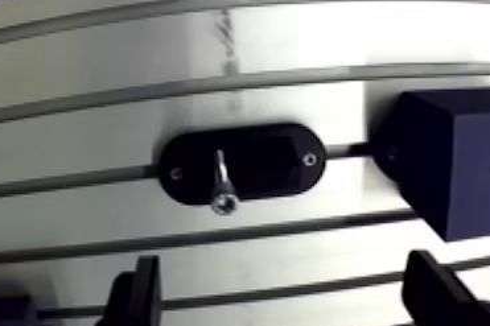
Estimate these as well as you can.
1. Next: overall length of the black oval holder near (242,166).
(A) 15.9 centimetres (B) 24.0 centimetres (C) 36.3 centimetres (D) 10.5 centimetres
(D)
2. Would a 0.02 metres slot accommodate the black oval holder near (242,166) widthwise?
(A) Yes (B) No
(B)
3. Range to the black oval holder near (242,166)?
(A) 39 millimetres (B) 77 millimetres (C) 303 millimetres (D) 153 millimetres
(C)
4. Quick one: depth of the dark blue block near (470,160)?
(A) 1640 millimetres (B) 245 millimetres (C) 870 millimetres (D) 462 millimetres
(B)
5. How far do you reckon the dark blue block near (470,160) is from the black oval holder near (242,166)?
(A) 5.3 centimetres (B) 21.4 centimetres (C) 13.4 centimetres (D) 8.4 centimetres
(C)
